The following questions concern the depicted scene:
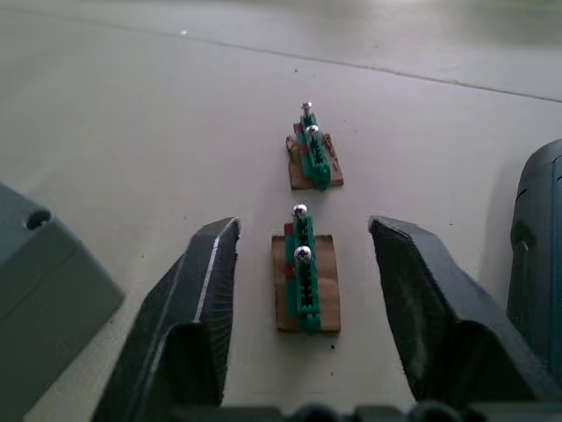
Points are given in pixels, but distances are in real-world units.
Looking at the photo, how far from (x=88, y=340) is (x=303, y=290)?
8.9cm

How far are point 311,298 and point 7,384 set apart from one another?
0.10 m

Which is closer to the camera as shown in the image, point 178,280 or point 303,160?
point 178,280

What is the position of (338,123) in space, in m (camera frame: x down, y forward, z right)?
(-0.052, 0.203, 0.033)

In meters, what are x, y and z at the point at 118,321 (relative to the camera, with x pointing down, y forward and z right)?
(0.046, 0.142, -0.068)

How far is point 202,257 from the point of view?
0.07 metres

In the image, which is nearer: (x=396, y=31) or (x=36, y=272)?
(x=36, y=272)

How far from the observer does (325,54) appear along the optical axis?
10.04 inches

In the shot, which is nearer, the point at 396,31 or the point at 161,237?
the point at 161,237

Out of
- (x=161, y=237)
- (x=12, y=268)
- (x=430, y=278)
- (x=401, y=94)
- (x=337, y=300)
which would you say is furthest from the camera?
(x=401, y=94)

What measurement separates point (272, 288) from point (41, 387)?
9.1 cm

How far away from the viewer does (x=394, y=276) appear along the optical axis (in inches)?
3.21

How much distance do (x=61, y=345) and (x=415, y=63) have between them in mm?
257

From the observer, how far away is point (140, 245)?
16.4cm

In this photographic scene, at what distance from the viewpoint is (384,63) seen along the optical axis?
24.1cm

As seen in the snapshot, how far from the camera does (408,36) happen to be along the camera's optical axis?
261 millimetres

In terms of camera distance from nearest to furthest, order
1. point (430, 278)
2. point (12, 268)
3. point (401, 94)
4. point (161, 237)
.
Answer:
point (430, 278) < point (12, 268) < point (161, 237) < point (401, 94)

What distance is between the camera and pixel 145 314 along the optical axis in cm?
6.2

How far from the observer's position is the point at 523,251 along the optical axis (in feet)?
0.41

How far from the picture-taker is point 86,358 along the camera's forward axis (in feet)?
0.44

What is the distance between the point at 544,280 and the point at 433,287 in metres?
0.07

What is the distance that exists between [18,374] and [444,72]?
0.887 ft

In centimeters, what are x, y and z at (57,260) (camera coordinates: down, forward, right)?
(1.6, 10.9, -7.2)
